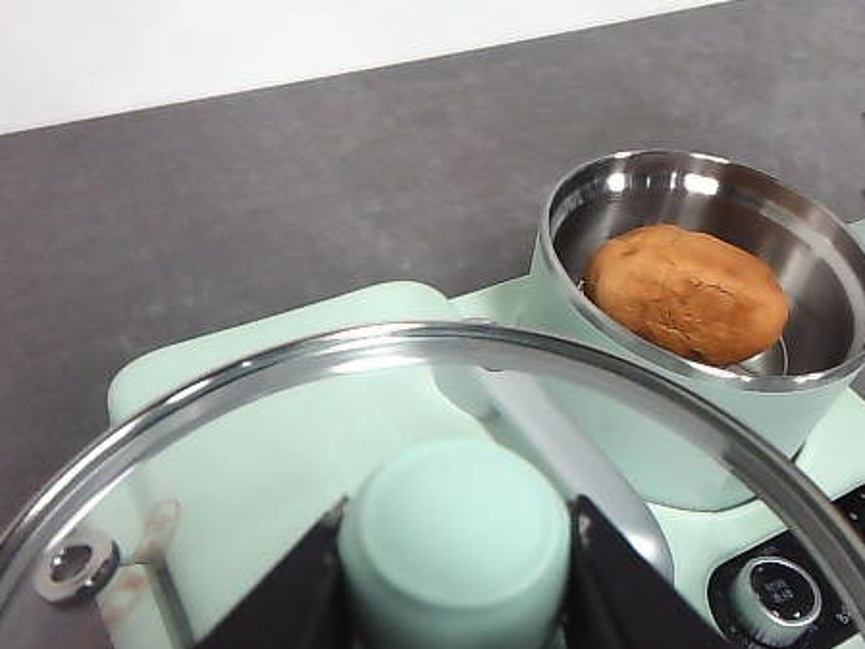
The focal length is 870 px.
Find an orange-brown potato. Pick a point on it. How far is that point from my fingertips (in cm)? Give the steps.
Where the fingertips would meet: pixel (464, 532), depth ≈ 12.3 cm
Orange-brown potato: pixel (688, 293), depth ≈ 39.4 cm
Ahead = object depth − fingertip depth = 39.4 − 12.3 = 27.1 cm
Right of the fingertips ≈ 10.3 cm
Down from the fingertips ≈ -4.3 cm
Straight-line distance = √(ahead² + right² + down²) = √(27.1² + 10.3² + (-4.3)²) = 29.3 cm
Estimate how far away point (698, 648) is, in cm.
8.2
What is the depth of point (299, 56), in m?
0.702
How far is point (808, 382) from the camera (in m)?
0.354
